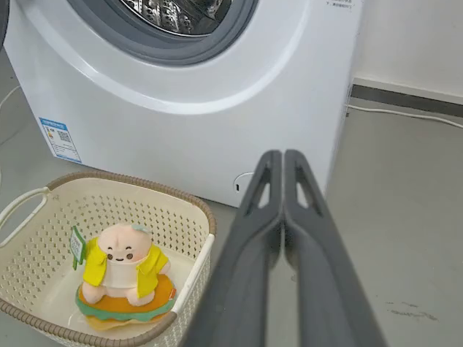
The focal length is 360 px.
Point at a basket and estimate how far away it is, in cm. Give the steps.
Pixel: (24, 277)
Opposite edges: (62, 344), (129, 177)
Apparent size = √((129 − 62)² + (344 − 177)²) = 180 px
Physical size ≈ 25.7 cm
Distance = focal length × physical size / apparent size = 360 × 25.7 / 180 = 51.4 cm
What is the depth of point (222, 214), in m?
0.715
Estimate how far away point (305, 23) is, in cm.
43.6
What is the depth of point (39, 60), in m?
0.614
